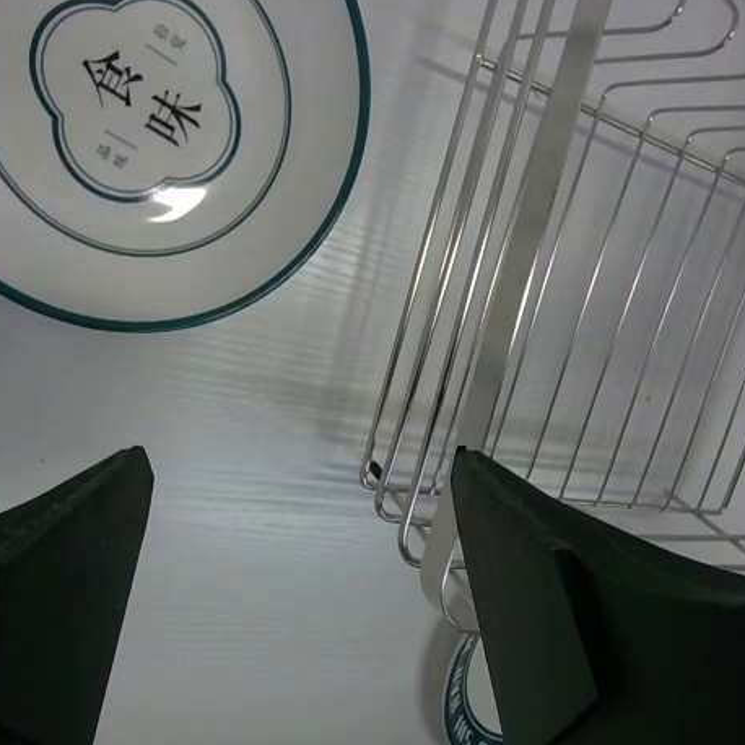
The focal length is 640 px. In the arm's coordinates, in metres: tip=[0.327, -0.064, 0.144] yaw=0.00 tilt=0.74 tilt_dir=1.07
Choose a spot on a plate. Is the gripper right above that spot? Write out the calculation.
Plate: at (130, 160)
Where the gripper would land: (180, 357)
Offset right in the picture ~ -0.015 m
Offset up in the picture ~ 0.080 m
Picture right, in the arm's axes = (cos(yaw), sin(yaw)) = (cos(0.00), sin(0.00)) = (1.000, 0.000)
Picture up, in the arm's axes = (-sin(yaw), cos(yaw)) = (0.000, 1.000)
Move = offset right * picture right + offset up * picture up = -0.015 * (1.000, 0.000) + 0.080 * (0.000, 1.000) = (-0.015, 0.080) m
Goal = tip + move = (0.327, -0.064) + (-0.015, 0.080) = (0.312, 0.016) m
Length of the move = sqrt((-0.015)**2 + 0.080**2) = 0.081 m
Lined up (within 0.02 m)? 0.081 >= 0.02, so no
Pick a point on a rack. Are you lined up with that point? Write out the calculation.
Rack: at (618, 327)
Where the gripper would land: (180, 357)
Offset right in the picture ~ 0.249 m
Offset up in the picture ~ -0.004 m
Picture right, in the arm's axes = (cos(yaw), sin(yaw)) = (cos(0.00), sin(0.00)) = (1.000, 0.000)
Picture up, in the arm's axes = (-sin(yaw), cos(yaw)) = (0.000, 1.000)
Move = offset right * picture right + offset up * picture up = 0.249 * (1.000, 0.000) + (-0.004) * (0.000, 1.000) = (0.249, -0.004) m
Goal = tip + move = (0.327, -0.064) + (0.249, -0.004) = (0.576, -0.068) m
Length of the move = sqrt(0.249**2 + (-0.004)**2) = 0.249 m
Lined up (within 0.02 m)? 0.249 >= 0.02, so no
